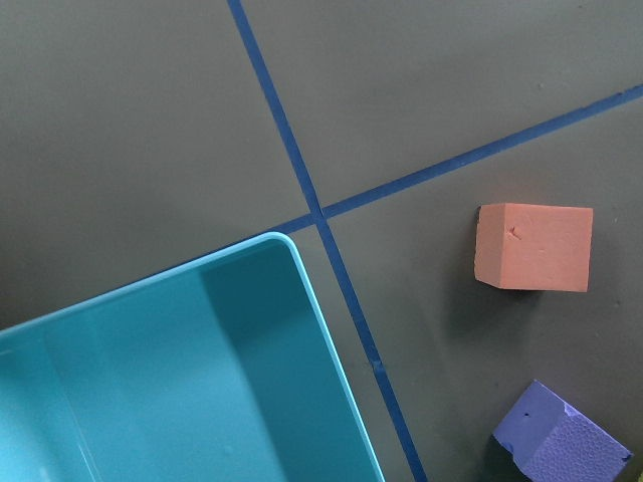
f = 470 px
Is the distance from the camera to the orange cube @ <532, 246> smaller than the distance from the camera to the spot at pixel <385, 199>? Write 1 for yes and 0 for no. 1
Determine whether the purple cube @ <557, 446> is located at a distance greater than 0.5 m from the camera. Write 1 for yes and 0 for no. 0
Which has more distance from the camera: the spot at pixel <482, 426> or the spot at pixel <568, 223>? the spot at pixel <482, 426>
